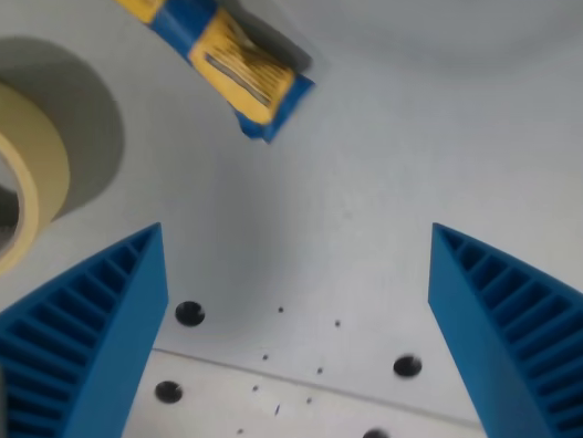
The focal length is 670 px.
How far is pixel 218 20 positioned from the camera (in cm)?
31.0

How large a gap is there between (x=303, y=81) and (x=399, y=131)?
0.062 meters

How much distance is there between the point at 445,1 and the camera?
0.332m

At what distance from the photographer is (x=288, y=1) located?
13.10 inches

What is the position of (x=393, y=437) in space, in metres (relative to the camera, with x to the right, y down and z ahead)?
(0.068, 0.145, 0.442)

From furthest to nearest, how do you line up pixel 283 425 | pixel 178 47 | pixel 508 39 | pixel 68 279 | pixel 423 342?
pixel 283 425, pixel 423 342, pixel 508 39, pixel 178 47, pixel 68 279

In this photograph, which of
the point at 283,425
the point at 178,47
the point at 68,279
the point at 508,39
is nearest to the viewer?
the point at 68,279

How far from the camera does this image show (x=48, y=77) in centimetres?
34.9

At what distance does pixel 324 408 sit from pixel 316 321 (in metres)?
0.066

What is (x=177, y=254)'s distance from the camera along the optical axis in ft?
1.278

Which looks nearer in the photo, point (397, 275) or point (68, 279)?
point (68, 279)

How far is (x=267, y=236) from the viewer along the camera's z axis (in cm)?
38.4

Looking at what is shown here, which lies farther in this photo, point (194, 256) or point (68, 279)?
point (194, 256)

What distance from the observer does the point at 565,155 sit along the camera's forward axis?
362mm

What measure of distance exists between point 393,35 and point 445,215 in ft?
0.342

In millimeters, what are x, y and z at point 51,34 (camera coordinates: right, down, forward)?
(-120, -92, 340)

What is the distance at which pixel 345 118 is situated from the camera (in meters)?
0.356

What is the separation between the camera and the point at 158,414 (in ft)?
1.431

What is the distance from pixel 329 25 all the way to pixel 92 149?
0.466 ft

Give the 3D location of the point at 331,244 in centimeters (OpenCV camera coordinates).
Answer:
(2.3, 1.5, 38.6)

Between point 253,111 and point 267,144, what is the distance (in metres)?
0.039

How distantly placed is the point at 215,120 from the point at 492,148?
15.0 cm
